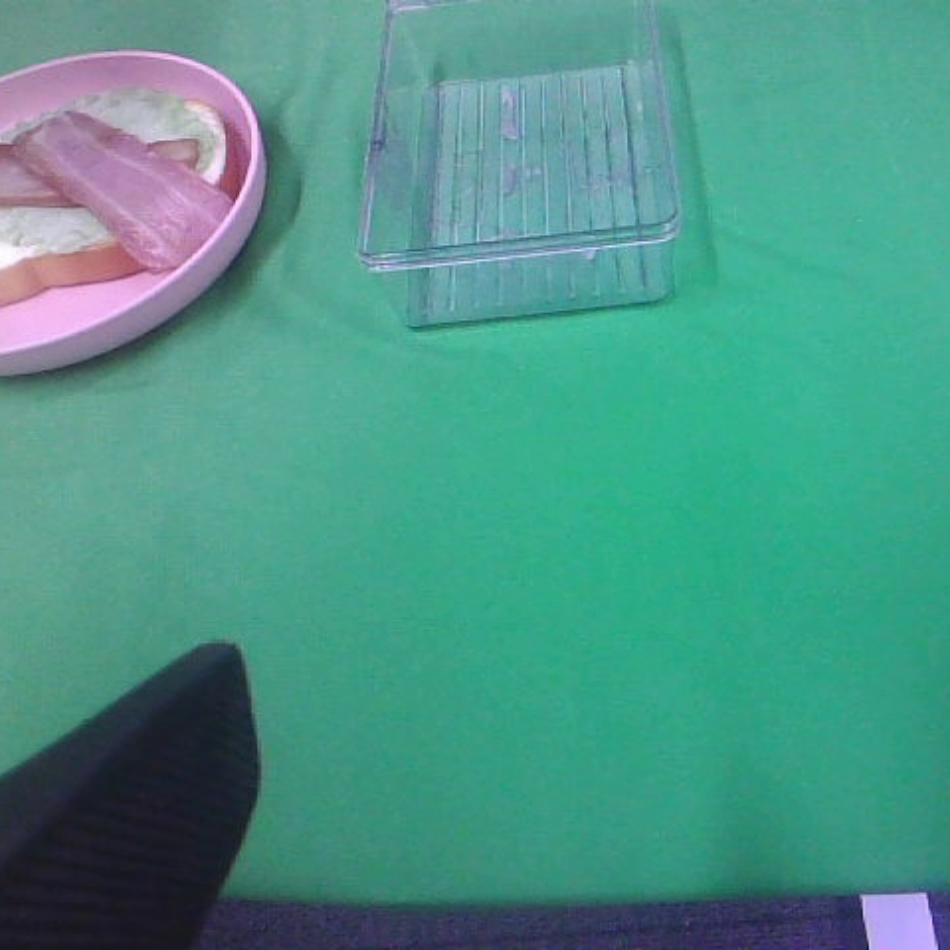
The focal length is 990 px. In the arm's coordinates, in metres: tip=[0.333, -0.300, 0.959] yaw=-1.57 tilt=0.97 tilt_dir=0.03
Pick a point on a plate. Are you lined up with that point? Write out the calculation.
Plate: pixel (54, 327)
Going straight down, the gripper lands: below the picture
Gap right in the picture ≈ -0.253 m
Gap up in the picture ≈ 0.253 m
Picture right, in the arm's axes = (cos(yaw), sin(yaw)) = (cos(-1.57), sin(-1.57)) = (0.001, -1.000)
Picture up, in the arm's axes = (-sin(yaw), cos(yaw)) = (1.000, 0.001)
Move = gap right × picture right + gap up × picture up = -0.253 × (0.001, -1.000) + 0.253 × (1.000, 0.001) = (0.253, 0.253) m
New position = tip + move = (0.333, -0.300) + (0.253, 0.253) = (0.586, -0.047) m
Distance to move = √(0.253² + 0.253²) = 0.358 m
Lined up (within 0.02 m)? 0.358 ≥ 0.02, so no
